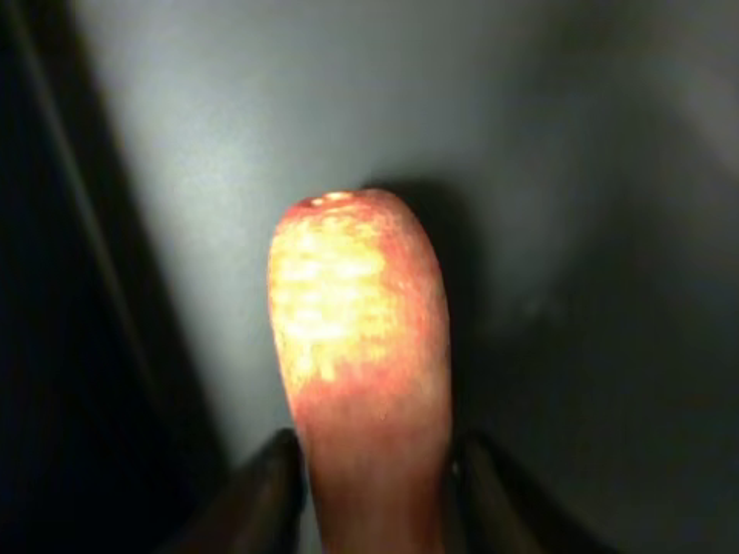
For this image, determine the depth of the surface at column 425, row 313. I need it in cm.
7.7 centimetres
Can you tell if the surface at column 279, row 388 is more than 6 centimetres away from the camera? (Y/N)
Y
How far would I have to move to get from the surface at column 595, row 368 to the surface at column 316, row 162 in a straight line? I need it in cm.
7.1 centimetres
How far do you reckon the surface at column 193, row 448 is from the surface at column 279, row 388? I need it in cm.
2.4 centimetres
